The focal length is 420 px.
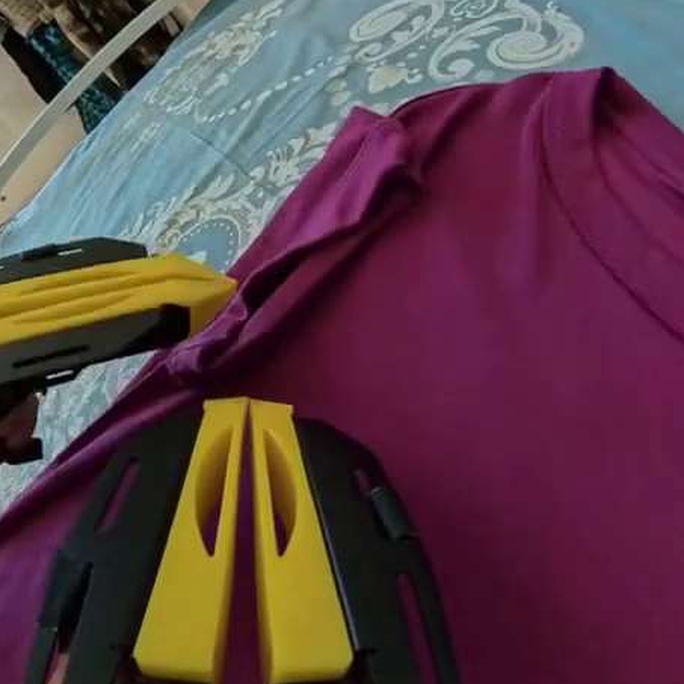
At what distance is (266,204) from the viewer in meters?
0.386

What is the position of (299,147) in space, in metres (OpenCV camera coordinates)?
(-0.034, -0.194, 0.406)

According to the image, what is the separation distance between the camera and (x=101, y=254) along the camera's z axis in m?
0.156

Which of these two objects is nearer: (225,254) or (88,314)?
(88,314)

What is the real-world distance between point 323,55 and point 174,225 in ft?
0.950

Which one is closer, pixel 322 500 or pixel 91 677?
pixel 91 677

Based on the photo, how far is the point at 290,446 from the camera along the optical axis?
10.0 centimetres

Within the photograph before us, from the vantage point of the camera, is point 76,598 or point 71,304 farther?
point 71,304

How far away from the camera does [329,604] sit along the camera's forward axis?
2.52 inches

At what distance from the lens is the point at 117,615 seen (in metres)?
0.052

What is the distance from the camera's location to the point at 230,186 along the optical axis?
426 mm

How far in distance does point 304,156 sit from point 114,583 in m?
0.405

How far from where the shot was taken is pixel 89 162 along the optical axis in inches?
27.61

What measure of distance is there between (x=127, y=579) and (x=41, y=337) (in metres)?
0.103

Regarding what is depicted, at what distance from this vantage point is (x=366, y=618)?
62mm

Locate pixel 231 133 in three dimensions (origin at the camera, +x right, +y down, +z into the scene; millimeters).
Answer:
(-120, -258, 483)

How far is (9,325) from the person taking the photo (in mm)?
121

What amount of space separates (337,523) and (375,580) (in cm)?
1.5

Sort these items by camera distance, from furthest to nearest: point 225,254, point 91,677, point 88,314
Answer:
point 225,254
point 88,314
point 91,677

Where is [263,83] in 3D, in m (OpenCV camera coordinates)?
(-0.084, -0.346, 0.514)

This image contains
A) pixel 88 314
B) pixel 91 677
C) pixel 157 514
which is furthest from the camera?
pixel 88 314

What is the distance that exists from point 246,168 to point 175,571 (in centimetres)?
43.6

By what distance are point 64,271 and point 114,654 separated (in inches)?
5.88
